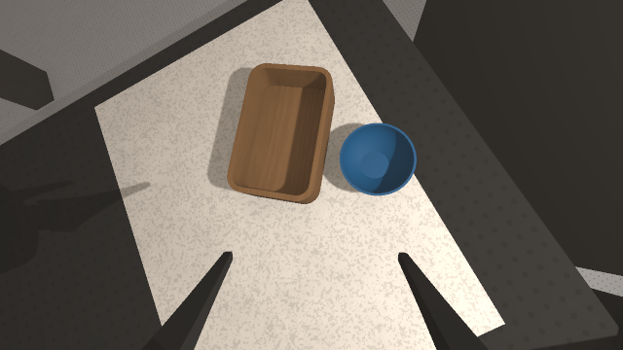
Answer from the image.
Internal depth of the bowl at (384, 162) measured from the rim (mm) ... 40 mm
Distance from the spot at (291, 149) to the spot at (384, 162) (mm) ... 141 mm
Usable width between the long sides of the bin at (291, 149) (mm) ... 108 mm
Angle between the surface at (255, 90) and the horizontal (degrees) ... 89°
